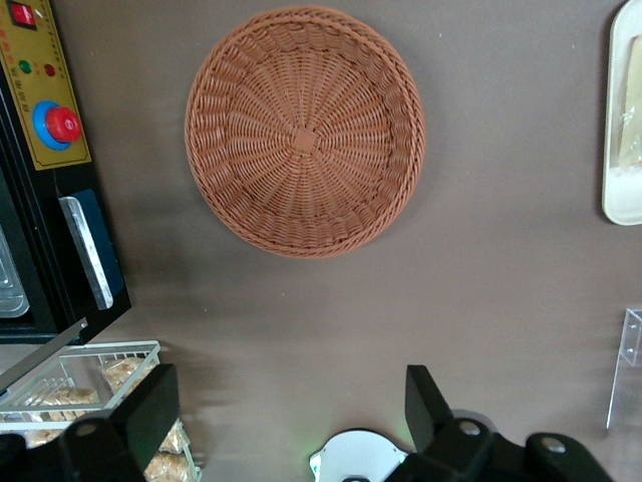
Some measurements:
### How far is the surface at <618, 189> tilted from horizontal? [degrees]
~1 deg

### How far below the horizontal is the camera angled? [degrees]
~68 deg

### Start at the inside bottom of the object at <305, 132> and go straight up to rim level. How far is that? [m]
~0.04 m

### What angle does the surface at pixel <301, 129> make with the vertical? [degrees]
~88 deg

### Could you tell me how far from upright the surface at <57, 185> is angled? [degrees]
~3 deg

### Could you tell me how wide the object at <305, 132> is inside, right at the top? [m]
~0.27 m

